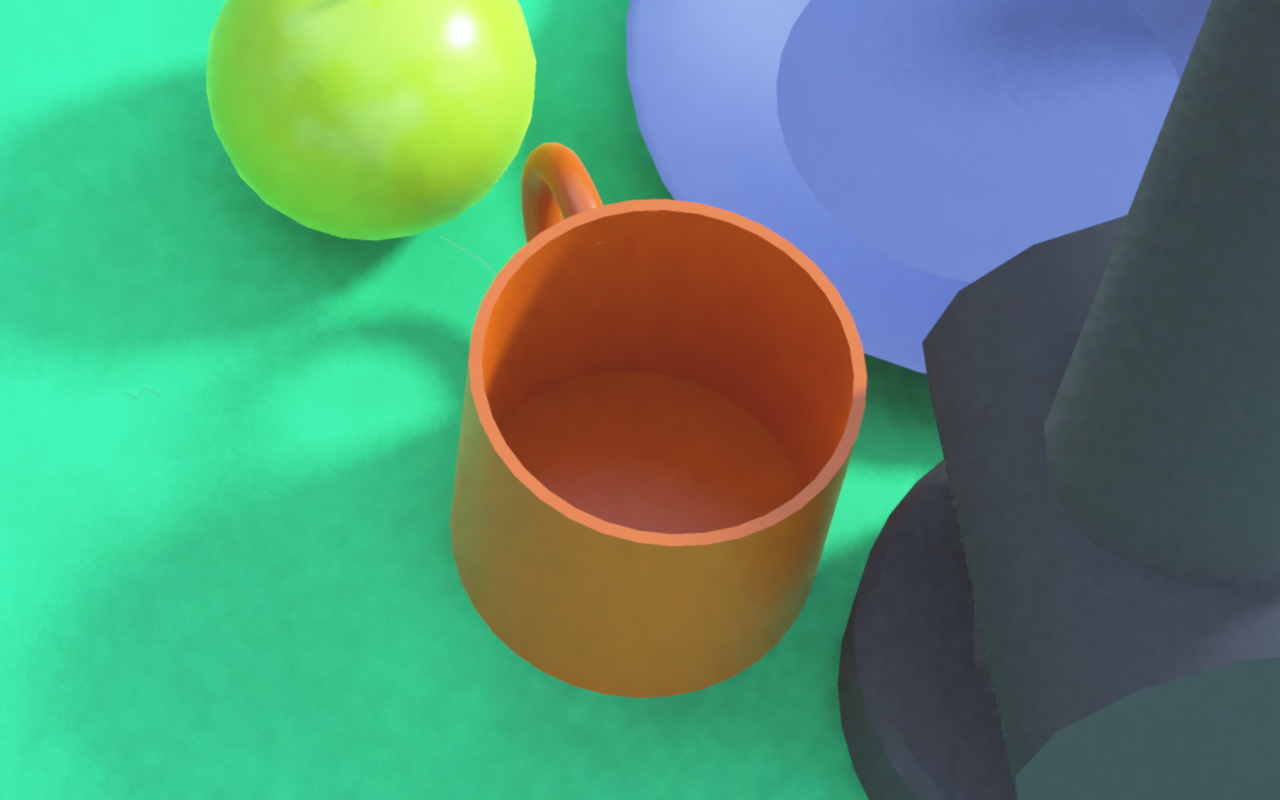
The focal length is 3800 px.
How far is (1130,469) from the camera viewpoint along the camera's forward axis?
30.30 inches

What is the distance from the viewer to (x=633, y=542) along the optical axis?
33.34 inches

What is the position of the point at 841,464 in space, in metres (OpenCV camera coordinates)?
(0.046, 0.015, 0.861)

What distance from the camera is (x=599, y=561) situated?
0.86m

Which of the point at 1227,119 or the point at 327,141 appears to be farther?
the point at 327,141

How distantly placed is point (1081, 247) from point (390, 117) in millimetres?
181

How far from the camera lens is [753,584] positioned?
2.876 ft

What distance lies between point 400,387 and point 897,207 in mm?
140

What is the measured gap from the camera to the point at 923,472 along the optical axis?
0.95 meters

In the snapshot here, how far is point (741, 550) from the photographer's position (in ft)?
2.81

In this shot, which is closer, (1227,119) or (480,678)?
(1227,119)

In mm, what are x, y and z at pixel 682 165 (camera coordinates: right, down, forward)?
(11, -60, 967)

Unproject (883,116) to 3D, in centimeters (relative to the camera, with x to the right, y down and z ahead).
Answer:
(6.4, -7.5, 100.2)

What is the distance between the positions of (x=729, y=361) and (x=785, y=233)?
4.8 cm

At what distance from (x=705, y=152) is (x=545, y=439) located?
9.0 centimetres

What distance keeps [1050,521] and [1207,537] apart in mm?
48

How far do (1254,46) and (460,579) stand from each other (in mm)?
325

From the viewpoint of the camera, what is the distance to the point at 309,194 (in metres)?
0.93

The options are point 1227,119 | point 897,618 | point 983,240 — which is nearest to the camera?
point 1227,119

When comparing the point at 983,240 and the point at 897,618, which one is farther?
the point at 983,240

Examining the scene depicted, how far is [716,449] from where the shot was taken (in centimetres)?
94.7

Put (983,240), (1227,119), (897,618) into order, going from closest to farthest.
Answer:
(1227,119) → (897,618) → (983,240)

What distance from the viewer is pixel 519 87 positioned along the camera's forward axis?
0.94m
